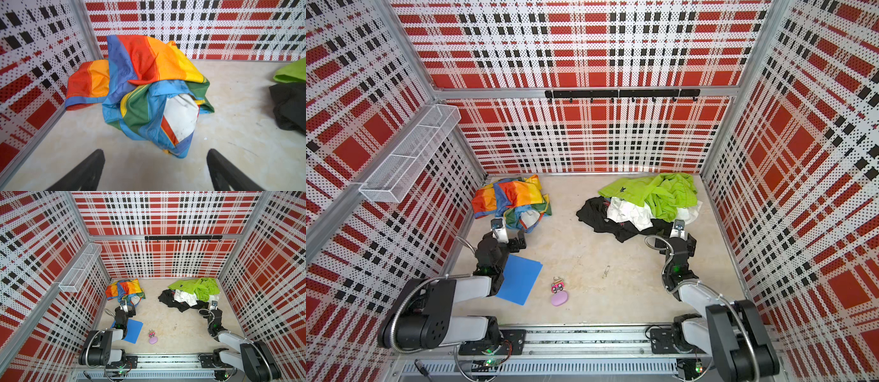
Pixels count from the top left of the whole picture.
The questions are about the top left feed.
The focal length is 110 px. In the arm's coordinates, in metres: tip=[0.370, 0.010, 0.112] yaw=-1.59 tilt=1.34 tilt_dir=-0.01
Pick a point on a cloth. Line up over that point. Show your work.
Cloth: pixel (149, 79)
Going straight down, the gripper lands at: (157, 187)
Offset right in the picture ≈ -0.008 m
Offset up in the picture ≈ 0.125 m
Picture right, in the arm's axes = (cos(yaw), sin(yaw)) = (cos(-1.59), sin(-1.59)) = (-0.019, -1.000)
Picture up, in the arm's axes = (-sin(yaw), cos(yaw)) = (1.000, -0.019)
Move = offset right × picture right + offset up × picture up = -0.008 × (-0.019, -1.000) + 0.125 × (1.000, -0.019) = (0.125, 0.006) m
Goal = tip + move = (0.370, 0.010) + (0.125, 0.006) = (0.495, 0.016) m
Length of the move = √(0.125² + 0.006²) = 0.125 m
Lined up to begin with (within 0.02 m)? 0.125 ≥ 0.02, so no
